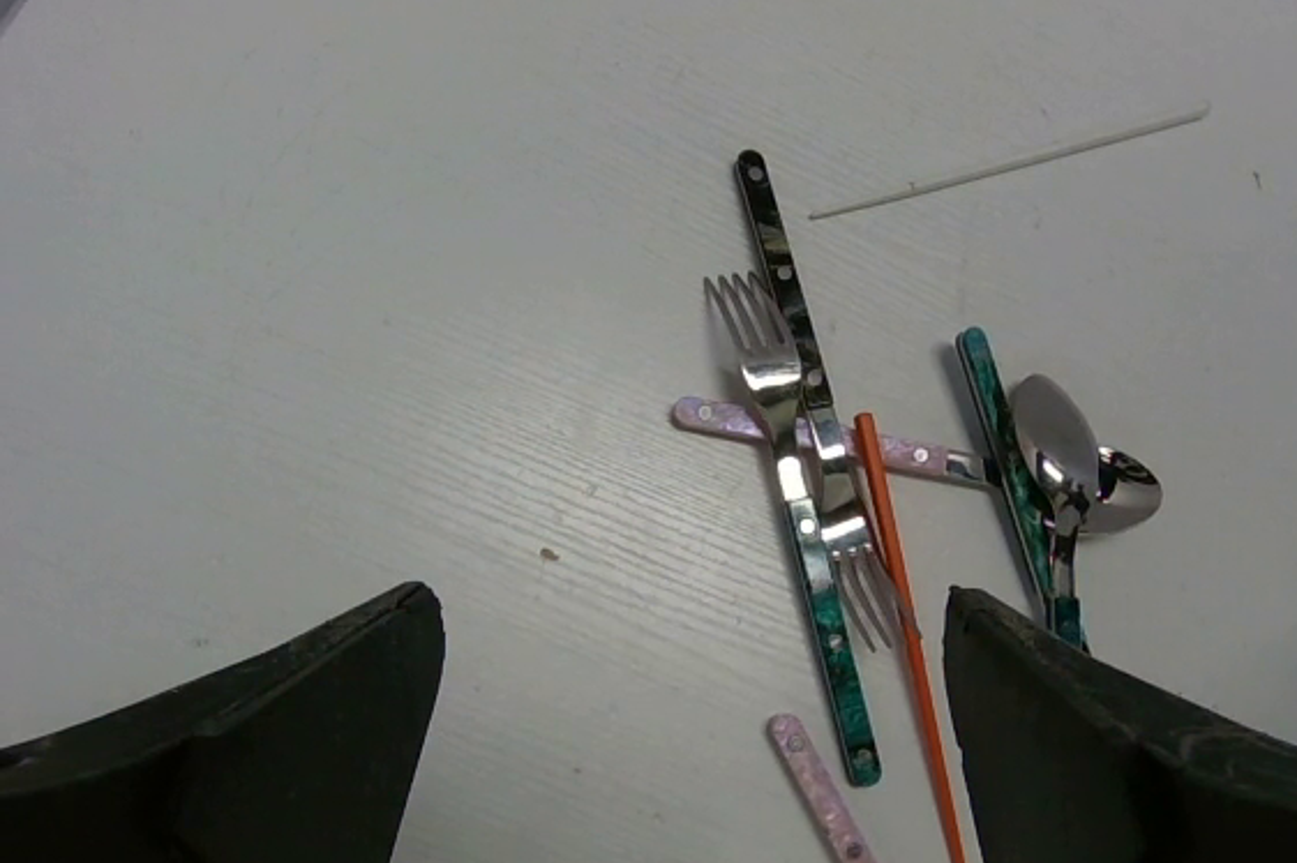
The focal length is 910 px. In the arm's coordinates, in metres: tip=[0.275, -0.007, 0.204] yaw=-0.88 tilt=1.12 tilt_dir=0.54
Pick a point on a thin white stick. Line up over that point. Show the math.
Thin white stick: at (1196, 114)
Spot straight below the gripper: (553, 658)
Gap right in the picture ≈ 0.308 m
Gap up in the picture ≈ 0.276 m
Picture right, in the arm's axes = (cos(yaw), sin(yaw)) = (cos(-0.88), sin(-0.88)) = (0.637, -0.771)
Picture up, in the arm's axes = (-sin(yaw), cos(yaw)) = (0.771, 0.637)
Move = gap right × picture right + gap up × picture up = 0.308 × (0.637, -0.771) + 0.276 × (0.771, 0.637) = (0.409, -0.062) m
New position = tip + move = (0.275, -0.007) + (0.409, -0.062) = (0.684, -0.069) m
Distance to move = √(0.409² + (-0.062)²) = 0.414 m
Lined up already (within 0.02 m)? 0.414 ≥ 0.02, so no
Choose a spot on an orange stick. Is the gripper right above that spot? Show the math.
Orange stick: at (868, 448)
Spot straight below the gripper: (553, 658)
Gap right in the picture ≈ 0.118 m
Gap up in the picture ≈ 0.084 m
Picture right, in the arm's axes = (cos(yaw), sin(yaw)) = (cos(-0.88), sin(-0.88)) = (0.637, -0.771)
Picture up, in the arm's axes = (-sin(yaw), cos(yaw)) = (0.771, 0.637)
Move = gap right × picture right + gap up × picture up = 0.118 × (0.637, -0.771) + 0.084 × (0.771, 0.637) = (0.140, -0.037) m
New position = tip + move = (0.275, -0.007) + (0.140, -0.037) = (0.415, -0.044) m
Distance to move = √(0.140² + (-0.037)²) = 0.145 m
Lined up (within 0.02 m)? 0.145 ≥ 0.02, so no
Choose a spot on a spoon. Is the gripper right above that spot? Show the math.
Spoon: at (1058, 444)
Spot straight below the gripper: (553, 658)
Gap right in the picture ≈ 0.202 m
Gap up in the picture ≈ 0.090 m
Picture right, in the arm's axes = (cos(yaw), sin(yaw)) = (cos(-0.88), sin(-0.88)) = (0.637, -0.771)
Picture up, in the arm's axes = (-sin(yaw), cos(yaw)) = (0.771, 0.637)
Move = gap right × picture right + gap up × picture up = 0.202 × (0.637, -0.771) + 0.090 × (0.771, 0.637) = (0.198, -0.098) m
New position = tip + move = (0.275, -0.007) + (0.198, -0.098) = (0.473, -0.105) m
Distance to move = √(0.198² + (-0.098)²) = 0.221 m
Lined up (within 0.02 m)? 0.221 ≥ 0.02, so no
